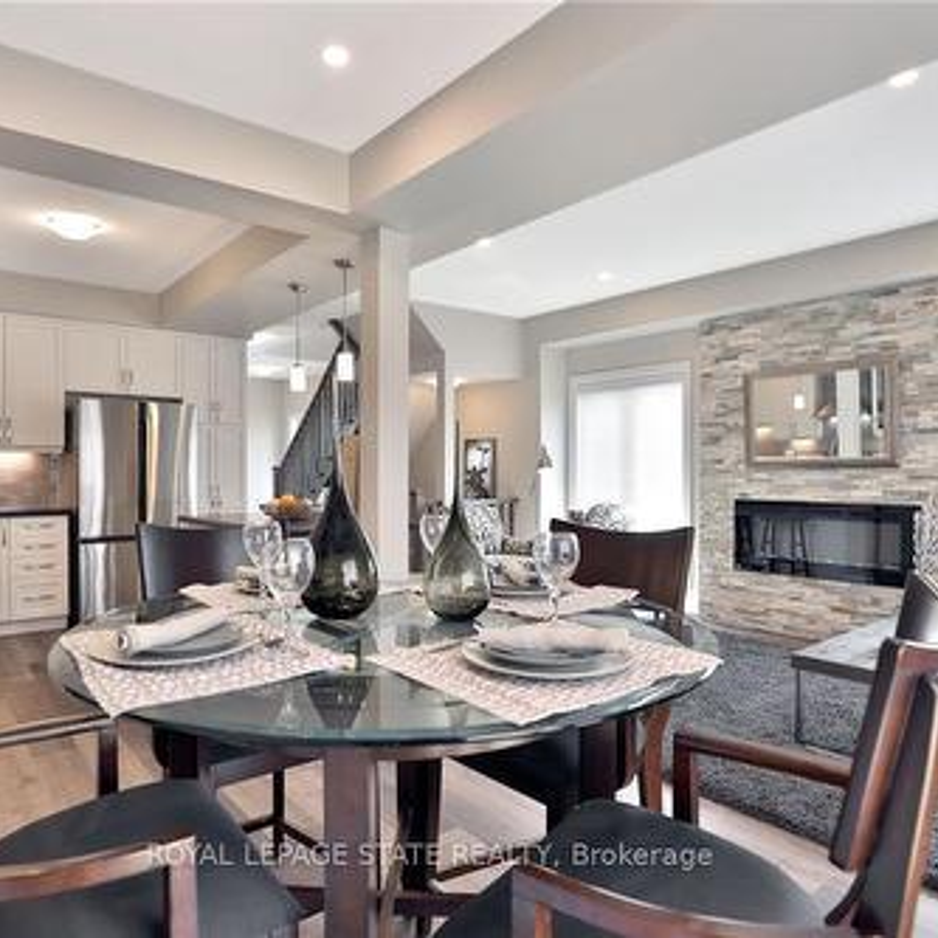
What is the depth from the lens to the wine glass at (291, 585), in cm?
141.5
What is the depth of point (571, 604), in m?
1.81
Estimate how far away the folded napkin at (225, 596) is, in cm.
183.6
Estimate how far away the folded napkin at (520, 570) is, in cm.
199.9
